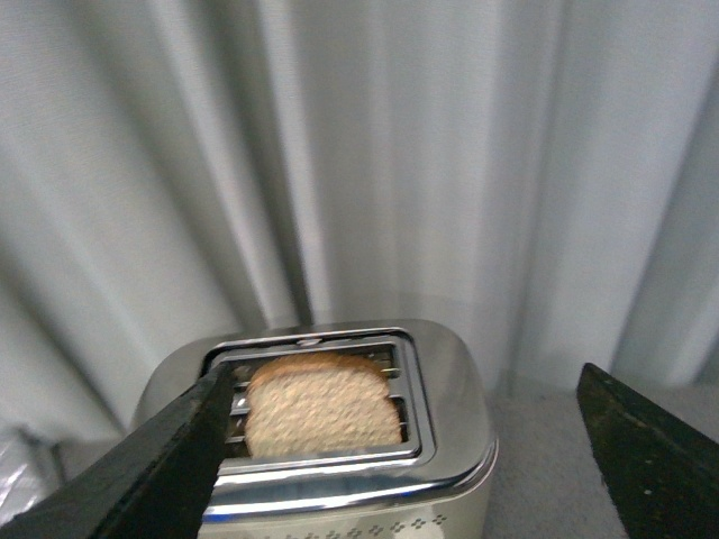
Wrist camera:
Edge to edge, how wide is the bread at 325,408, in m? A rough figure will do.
0.10 metres
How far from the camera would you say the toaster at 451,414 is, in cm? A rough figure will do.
31 centimetres
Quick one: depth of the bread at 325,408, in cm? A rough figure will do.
31 centimetres
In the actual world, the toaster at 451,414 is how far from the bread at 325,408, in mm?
87 millimetres
